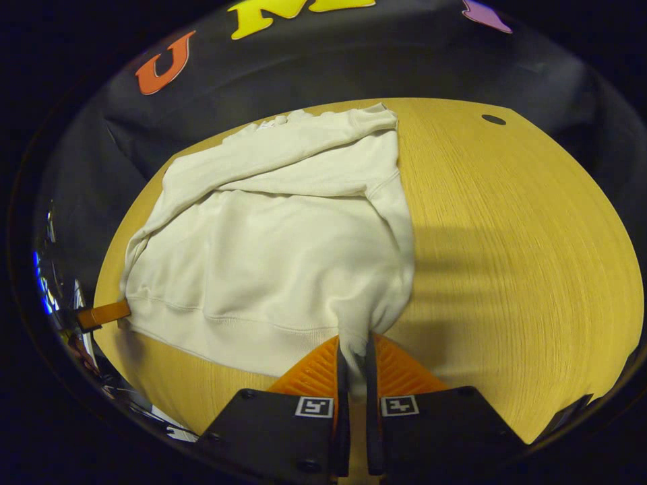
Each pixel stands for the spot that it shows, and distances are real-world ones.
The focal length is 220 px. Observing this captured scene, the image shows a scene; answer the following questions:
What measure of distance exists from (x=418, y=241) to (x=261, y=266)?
13.9 cm

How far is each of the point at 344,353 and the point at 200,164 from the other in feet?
1.390

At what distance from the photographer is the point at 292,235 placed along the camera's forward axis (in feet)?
0.637

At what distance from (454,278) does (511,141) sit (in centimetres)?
33.1

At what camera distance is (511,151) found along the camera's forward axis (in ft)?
0.696

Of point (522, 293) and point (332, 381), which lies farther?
point (522, 293)

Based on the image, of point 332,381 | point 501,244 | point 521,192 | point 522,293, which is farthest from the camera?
point 521,192

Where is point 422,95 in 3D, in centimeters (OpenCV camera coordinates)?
(23.4, -44.0, 38.8)

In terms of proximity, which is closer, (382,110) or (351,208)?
(351,208)

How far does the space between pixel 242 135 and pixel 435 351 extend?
52.7cm

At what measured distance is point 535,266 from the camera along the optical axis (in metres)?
0.122

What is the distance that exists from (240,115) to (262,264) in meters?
0.583

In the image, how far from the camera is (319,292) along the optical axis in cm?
15.6

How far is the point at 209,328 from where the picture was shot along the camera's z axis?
16.2cm

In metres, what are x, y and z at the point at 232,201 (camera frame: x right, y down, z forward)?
(-0.110, -0.056, 0.240)

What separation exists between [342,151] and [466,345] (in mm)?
282

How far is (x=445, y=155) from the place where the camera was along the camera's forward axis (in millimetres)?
234

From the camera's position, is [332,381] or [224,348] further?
[224,348]

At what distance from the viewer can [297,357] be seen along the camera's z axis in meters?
0.136

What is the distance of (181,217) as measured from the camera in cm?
27.5

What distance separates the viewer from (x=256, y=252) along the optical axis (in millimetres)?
195

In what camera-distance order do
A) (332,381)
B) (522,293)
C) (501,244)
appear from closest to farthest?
(332,381), (522,293), (501,244)

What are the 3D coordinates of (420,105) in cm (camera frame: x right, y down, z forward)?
(20.2, -35.6, 35.5)
